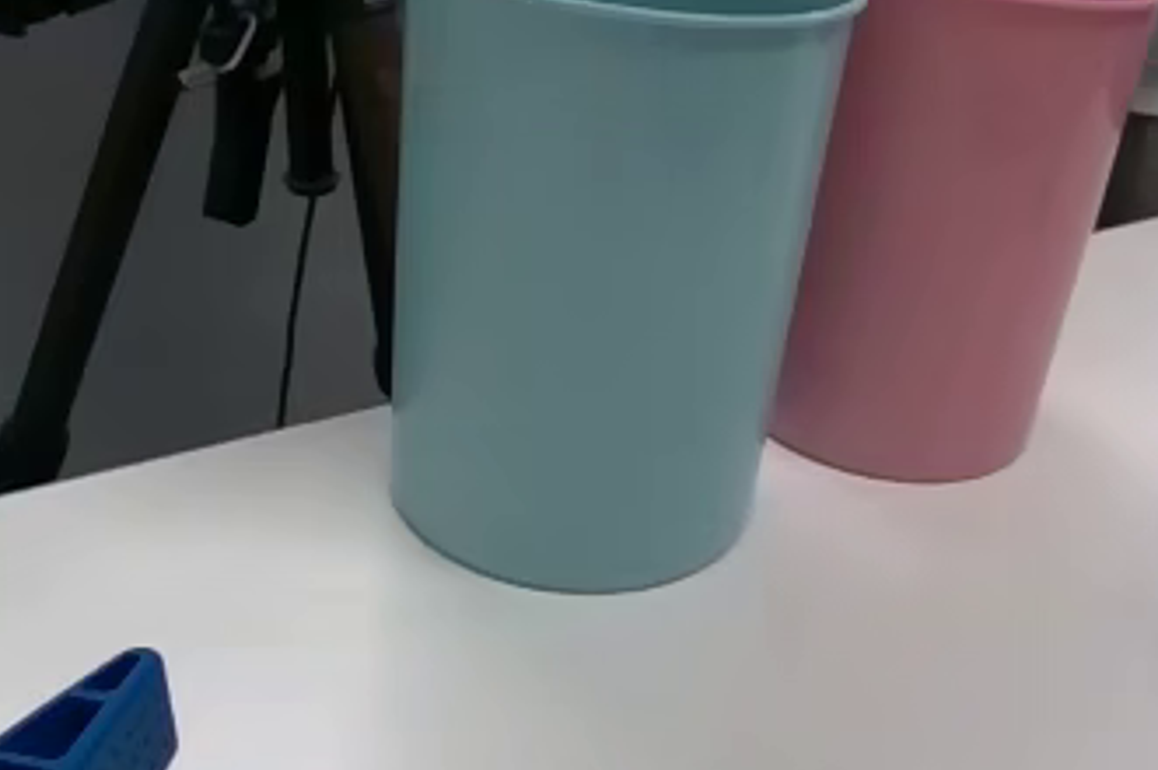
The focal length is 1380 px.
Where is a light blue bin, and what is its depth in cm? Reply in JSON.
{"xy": [610, 187], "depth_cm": 40.0}
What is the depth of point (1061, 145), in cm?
51.2
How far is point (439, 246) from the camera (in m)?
0.430
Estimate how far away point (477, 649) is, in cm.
44.3
